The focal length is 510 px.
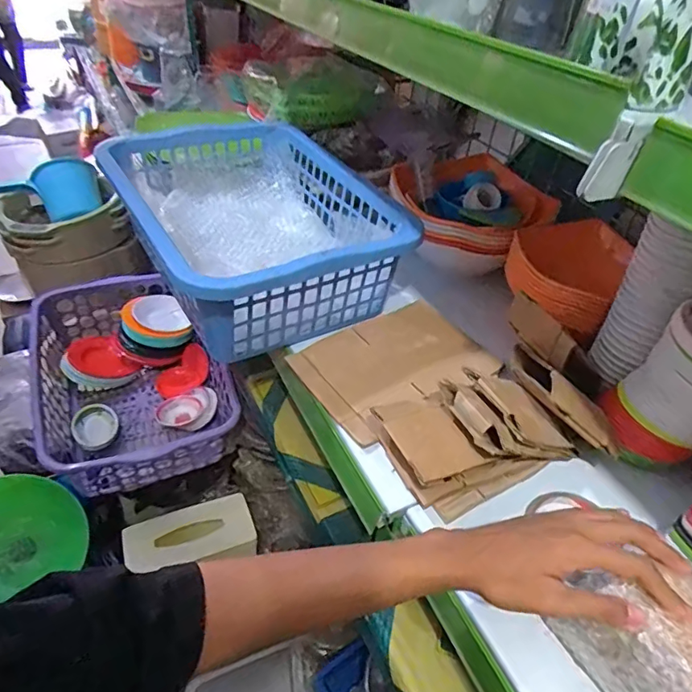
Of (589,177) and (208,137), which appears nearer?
(589,177)

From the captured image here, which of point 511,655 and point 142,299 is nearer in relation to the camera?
point 511,655

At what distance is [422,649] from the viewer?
532mm

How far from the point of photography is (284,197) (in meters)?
0.847

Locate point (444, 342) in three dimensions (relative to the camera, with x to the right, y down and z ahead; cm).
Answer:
(12.8, -0.5, 66.3)

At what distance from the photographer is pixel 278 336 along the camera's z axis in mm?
626

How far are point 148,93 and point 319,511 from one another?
41.98 inches

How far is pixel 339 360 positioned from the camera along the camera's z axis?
2.016 feet

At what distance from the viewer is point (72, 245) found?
114.2 cm

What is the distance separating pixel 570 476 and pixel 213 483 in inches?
26.73

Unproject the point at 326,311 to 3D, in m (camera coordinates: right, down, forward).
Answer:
(-0.025, -0.043, 0.646)

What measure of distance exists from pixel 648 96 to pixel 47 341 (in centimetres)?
106.8

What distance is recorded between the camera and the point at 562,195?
0.769 meters

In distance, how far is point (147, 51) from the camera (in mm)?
1217

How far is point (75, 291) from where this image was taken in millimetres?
1039

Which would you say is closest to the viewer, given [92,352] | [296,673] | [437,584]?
[437,584]

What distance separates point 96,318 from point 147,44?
64.6cm

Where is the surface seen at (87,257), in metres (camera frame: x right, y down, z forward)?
(-0.591, -0.201, 1.172)

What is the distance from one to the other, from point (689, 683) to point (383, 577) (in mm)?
196

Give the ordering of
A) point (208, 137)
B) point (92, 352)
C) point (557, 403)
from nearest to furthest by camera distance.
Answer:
point (557, 403), point (208, 137), point (92, 352)

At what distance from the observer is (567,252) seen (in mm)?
711

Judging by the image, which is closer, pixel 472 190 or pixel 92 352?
pixel 472 190

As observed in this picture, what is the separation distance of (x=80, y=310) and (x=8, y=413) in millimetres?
258
